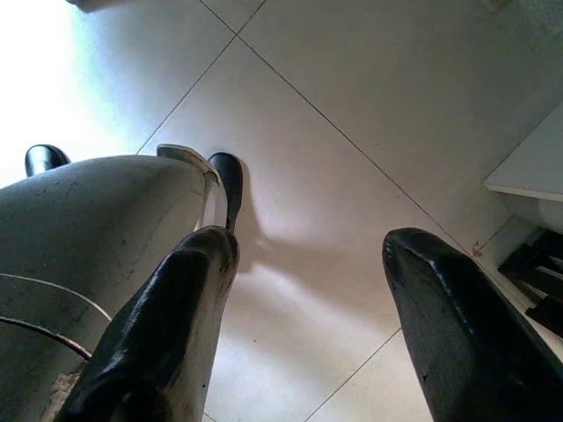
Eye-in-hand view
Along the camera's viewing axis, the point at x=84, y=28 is 57 cm out.
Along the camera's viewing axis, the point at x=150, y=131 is 60 cm out.
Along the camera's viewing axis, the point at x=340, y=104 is 60 cm out.
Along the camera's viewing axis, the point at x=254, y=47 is 58 cm out.
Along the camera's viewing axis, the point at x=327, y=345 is 68 cm out.
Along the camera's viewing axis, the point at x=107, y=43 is 57 cm out.
